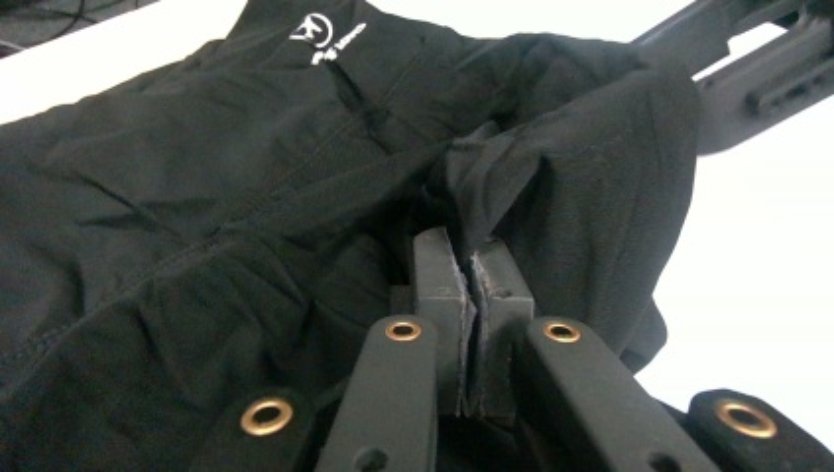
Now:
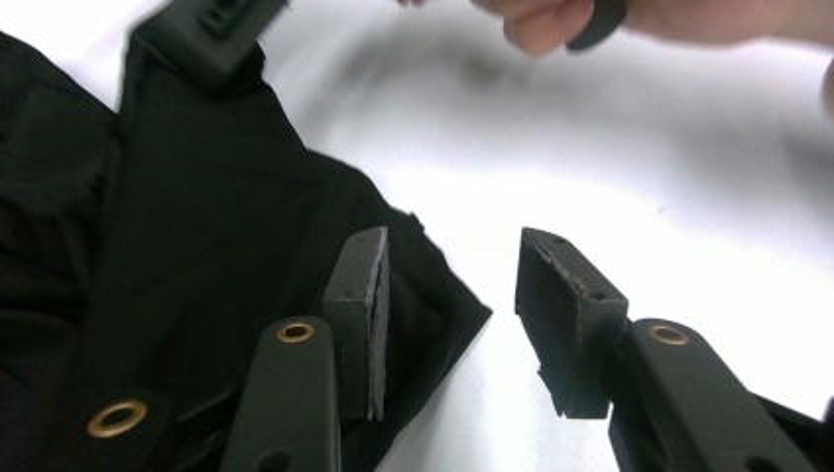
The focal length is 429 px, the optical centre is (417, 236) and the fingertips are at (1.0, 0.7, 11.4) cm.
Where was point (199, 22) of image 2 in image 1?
[747, 101]
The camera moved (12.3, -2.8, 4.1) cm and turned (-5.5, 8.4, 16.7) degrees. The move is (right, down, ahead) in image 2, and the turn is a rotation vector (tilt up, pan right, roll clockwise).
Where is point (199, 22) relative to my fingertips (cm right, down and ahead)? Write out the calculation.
Same point in image 1: (747, 101)
Lens distortion: small
Without the rotation = (747, 101) rotated by (5.5, -8.4, -16.7) degrees = (615, -9)
Parallax in x = 615 - 199 = 416 px
Pixels from centre = 615 - 417 = 198 px
Depth = (focal length × move right - pixels from centre × move ahead) / parallax = (429 × 12.3 - 198 × 4.1) / 416 = (5276.7 - 811.8) / 416 = 4464.9 / 416 = 10.7 cm
Right of the camera = (x - centre x) × depth / focal length = (199 - 417) × 10.7 / 429 = -5.4 cm
Down from the camera = (y - centre y) × depth / focal length = (22 - 236) × 10.7 / 429 = -5.3 cm
Offset = (right, down, depth) - fingertips = (-5.4, -5.3, 10.7) - (1.0, 0.7, 11.4) = (-6.4, -6.0, -0.7) cm
Would closing now pinch that exact spot? no
